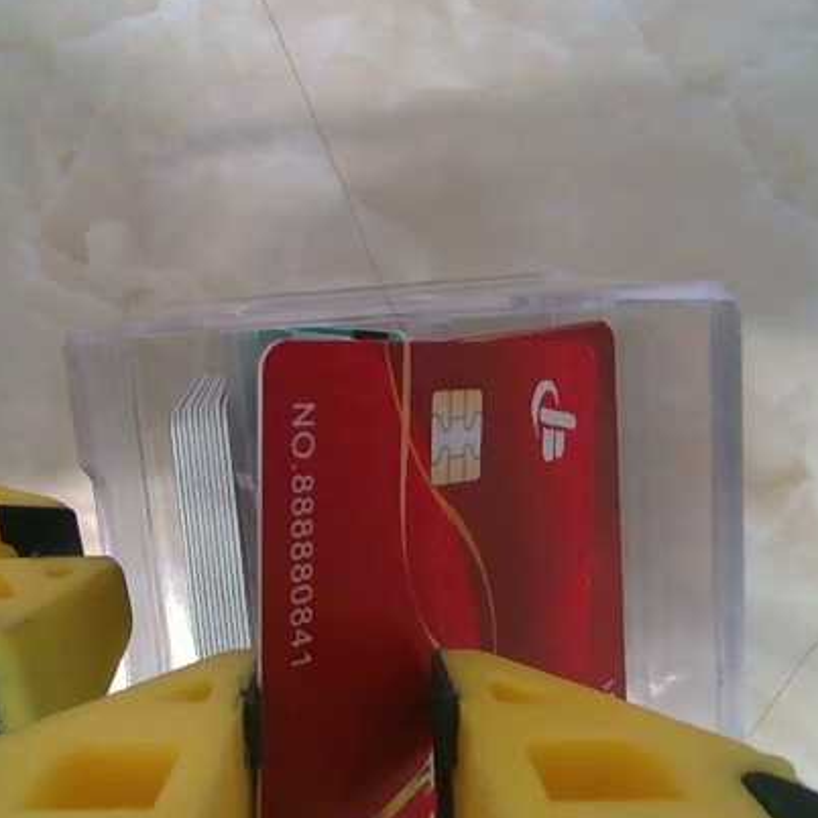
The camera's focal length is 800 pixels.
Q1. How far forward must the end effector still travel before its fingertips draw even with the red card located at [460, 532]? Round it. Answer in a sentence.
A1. The gripper's remaining advance to be level with the red card located at [460, 532] is 1cm.

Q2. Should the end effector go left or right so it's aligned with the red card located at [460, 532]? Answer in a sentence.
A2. To center on the red card located at [460, 532], the arm must translate right.

